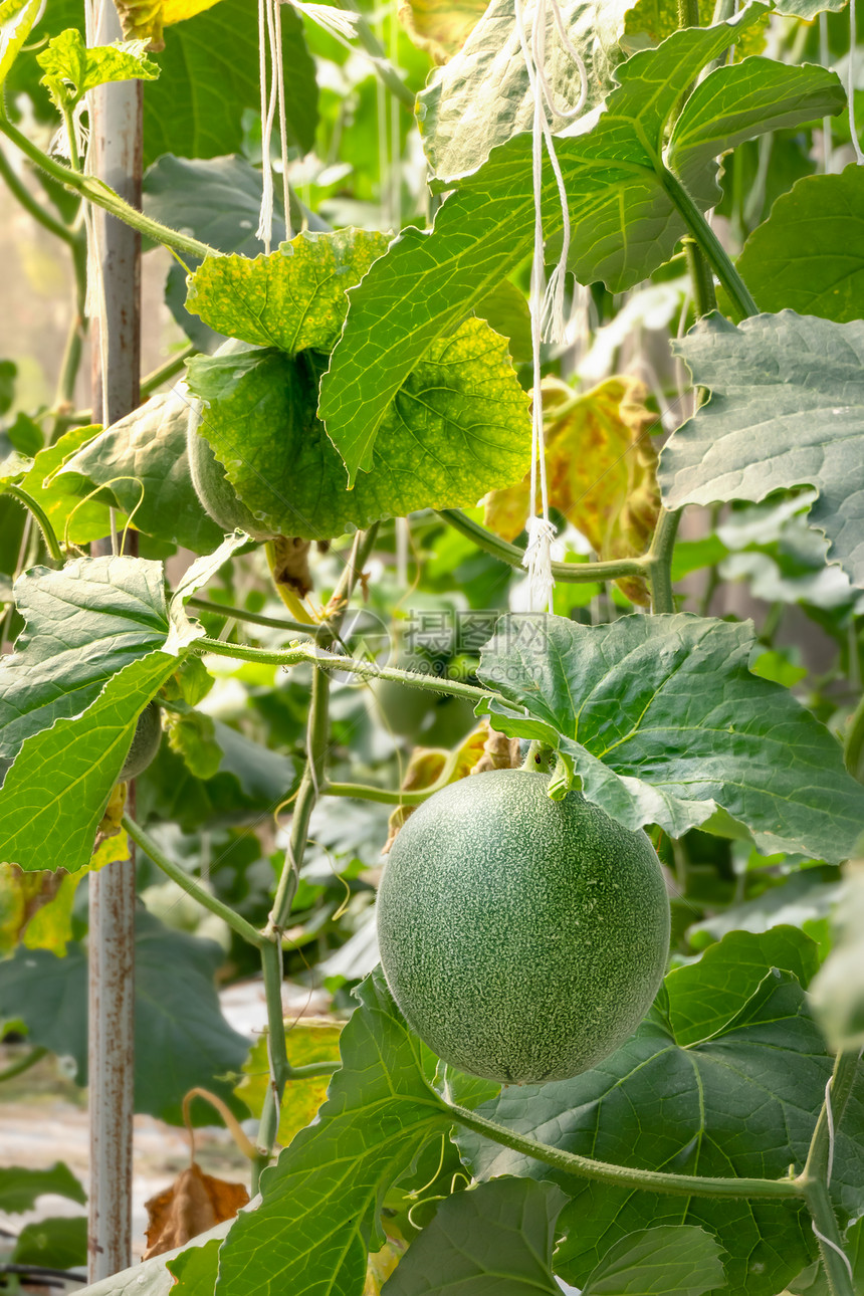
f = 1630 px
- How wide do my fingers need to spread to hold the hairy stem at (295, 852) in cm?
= 0.8
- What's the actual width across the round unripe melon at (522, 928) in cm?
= 11.8
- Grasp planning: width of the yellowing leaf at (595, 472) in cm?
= 11.1
